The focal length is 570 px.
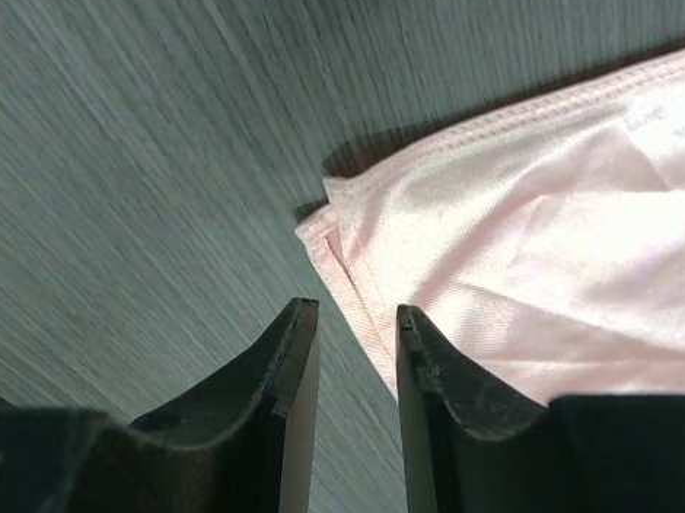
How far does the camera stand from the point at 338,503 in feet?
0.97

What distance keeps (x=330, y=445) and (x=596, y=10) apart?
203 mm

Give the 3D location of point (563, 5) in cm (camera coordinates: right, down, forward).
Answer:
(5.7, -6.5, 14.4)

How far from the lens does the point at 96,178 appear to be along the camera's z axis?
16.1 centimetres

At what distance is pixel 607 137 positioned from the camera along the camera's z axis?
0.17m

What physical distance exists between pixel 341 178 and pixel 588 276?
105 millimetres

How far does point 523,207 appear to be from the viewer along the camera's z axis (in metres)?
0.19

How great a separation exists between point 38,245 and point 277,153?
0.254ft

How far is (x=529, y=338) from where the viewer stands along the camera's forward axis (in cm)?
23.0

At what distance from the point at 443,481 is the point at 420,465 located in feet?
0.08

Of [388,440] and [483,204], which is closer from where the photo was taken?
[483,204]

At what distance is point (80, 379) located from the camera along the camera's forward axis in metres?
0.21

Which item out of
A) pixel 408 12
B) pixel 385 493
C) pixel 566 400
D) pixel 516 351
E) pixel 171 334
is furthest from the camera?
pixel 385 493

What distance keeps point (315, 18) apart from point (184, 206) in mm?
67

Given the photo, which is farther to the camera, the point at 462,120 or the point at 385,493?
the point at 385,493

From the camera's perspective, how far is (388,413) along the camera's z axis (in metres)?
0.25

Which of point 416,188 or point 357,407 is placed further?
point 357,407

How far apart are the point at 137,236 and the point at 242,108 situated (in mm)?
54

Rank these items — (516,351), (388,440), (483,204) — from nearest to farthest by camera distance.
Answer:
(483,204) → (516,351) → (388,440)

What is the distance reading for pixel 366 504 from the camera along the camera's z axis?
0.987 feet

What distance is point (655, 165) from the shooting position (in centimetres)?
18.0

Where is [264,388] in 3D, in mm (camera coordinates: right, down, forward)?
(-12, 20, 89)

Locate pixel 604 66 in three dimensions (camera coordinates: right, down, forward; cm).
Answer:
(7.4, -5.4, 15.6)
